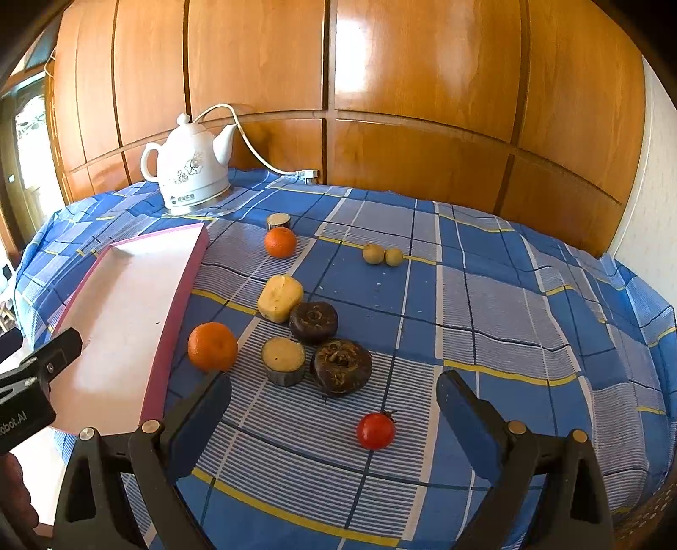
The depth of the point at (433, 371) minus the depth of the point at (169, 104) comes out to -10.0 inches.
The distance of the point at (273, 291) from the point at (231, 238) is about 6.2 inches.
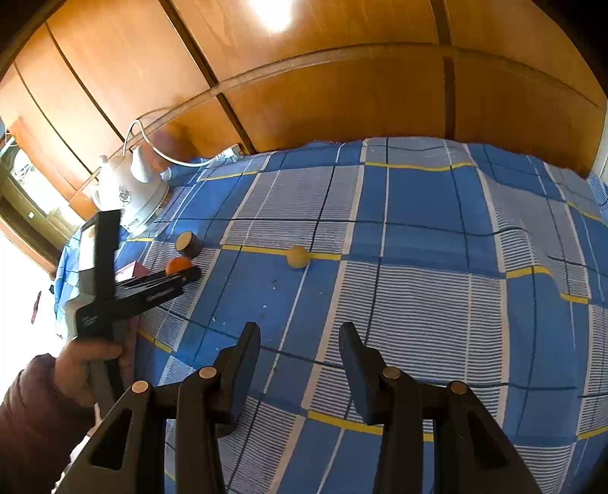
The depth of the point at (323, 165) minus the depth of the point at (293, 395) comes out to 5.7 inches.
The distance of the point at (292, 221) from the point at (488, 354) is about 10.3 inches.
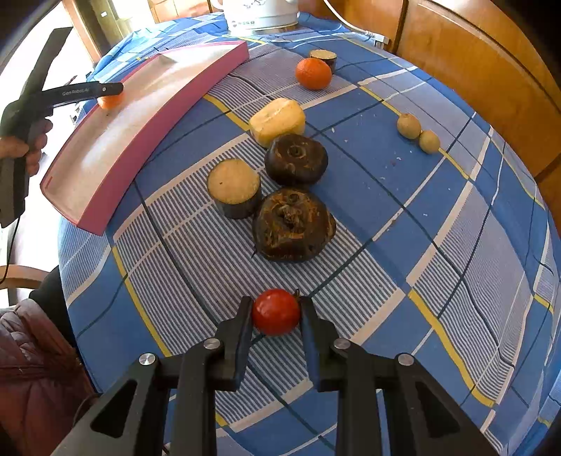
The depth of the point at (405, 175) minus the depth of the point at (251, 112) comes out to -0.9 inches.
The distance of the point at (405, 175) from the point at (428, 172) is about 1.3 inches.
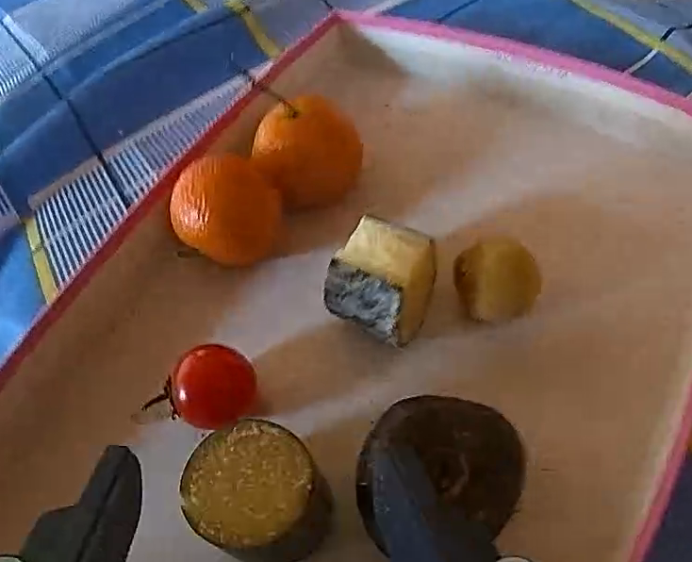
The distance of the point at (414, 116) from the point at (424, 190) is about 1.7 inches.
